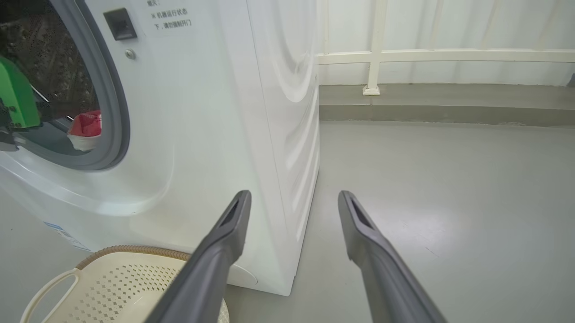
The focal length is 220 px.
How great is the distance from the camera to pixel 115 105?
222mm

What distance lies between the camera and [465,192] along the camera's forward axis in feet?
1.866

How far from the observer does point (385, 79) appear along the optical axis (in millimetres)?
971

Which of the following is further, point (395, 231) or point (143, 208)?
point (395, 231)

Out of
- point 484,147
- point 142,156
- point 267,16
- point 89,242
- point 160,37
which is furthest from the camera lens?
point 484,147

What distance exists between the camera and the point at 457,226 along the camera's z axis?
1.628ft

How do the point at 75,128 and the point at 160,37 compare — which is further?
the point at 75,128

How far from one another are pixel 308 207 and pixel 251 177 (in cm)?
34.0

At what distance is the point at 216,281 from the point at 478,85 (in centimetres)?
120.5

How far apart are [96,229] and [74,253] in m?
0.285

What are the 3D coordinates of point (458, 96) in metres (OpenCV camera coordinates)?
(0.670, -0.248, 0.824)

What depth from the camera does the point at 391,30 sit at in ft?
2.725

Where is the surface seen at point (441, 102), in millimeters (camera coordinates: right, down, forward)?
(591, -222, 812)

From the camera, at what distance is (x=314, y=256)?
481 millimetres

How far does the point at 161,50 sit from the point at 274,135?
0.431 ft

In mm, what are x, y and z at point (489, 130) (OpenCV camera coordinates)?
(727, -107, 750)

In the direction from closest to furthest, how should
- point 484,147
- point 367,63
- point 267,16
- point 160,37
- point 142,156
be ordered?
point 160,37 < point 267,16 < point 142,156 < point 484,147 < point 367,63

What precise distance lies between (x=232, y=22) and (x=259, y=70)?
0.175 feet

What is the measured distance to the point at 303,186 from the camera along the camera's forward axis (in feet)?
1.430

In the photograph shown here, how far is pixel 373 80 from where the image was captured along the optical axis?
881 millimetres

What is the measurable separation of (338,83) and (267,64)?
856 millimetres

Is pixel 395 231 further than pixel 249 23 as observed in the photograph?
Yes

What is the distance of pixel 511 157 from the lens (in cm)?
64.0
